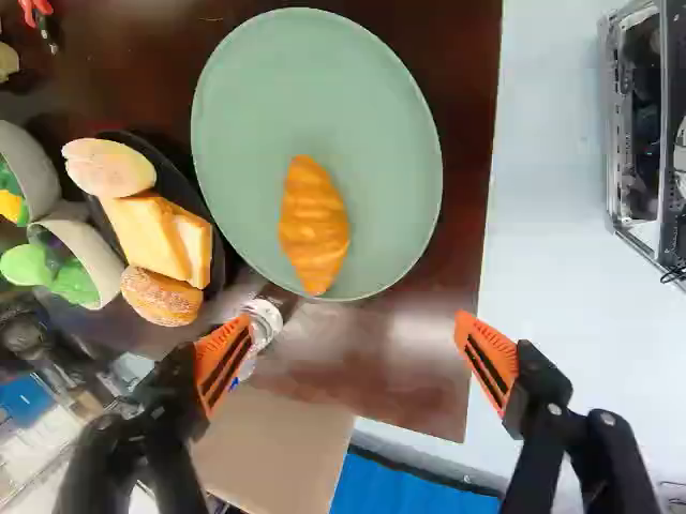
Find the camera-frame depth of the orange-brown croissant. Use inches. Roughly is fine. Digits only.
9
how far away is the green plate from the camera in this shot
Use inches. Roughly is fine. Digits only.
10
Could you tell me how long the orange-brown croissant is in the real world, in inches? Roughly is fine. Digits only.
5
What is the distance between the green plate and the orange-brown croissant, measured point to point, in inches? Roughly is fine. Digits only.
4
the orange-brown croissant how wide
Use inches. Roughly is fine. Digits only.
3
